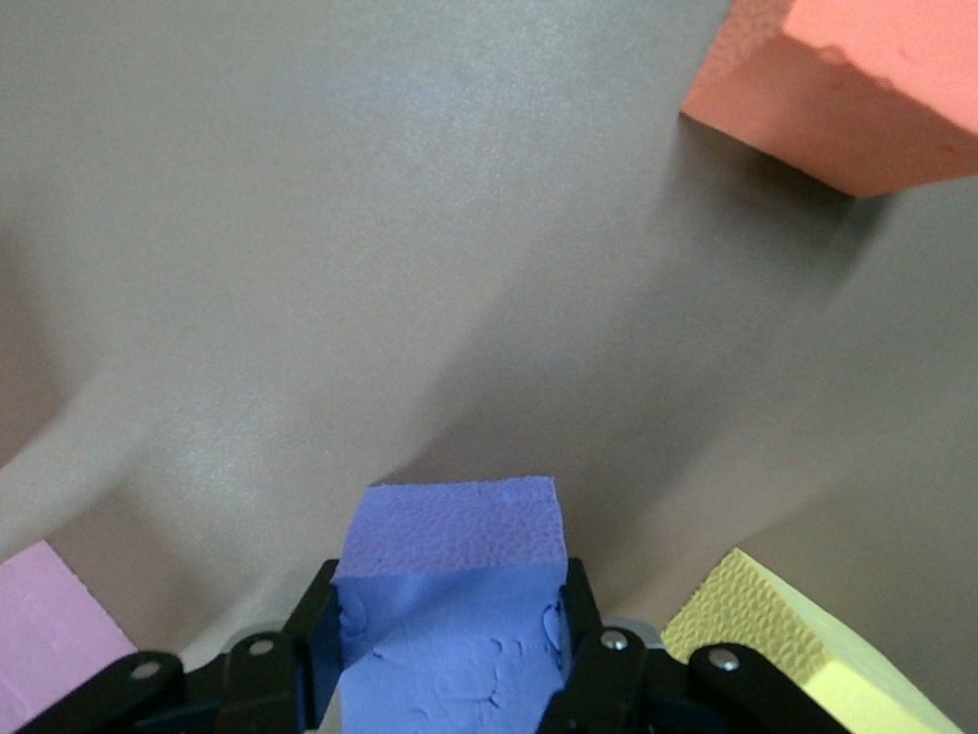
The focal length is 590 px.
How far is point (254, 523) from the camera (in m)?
0.193
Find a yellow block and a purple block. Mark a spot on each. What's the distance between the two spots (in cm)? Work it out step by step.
Yellow block: at (741, 604), depth ≈ 17.6 cm
Purple block: at (453, 569), depth ≈ 13.4 cm
Offset in the image plane ≈ 8.8 cm
Depth offset = 17.6 − 13.4 = 4.2 cm
Distance = √(offset in the image plane² + depth offset²) = √(8.8² + 4.2²) = 9.8 cm
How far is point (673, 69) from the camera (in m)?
0.172
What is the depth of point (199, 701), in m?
0.105
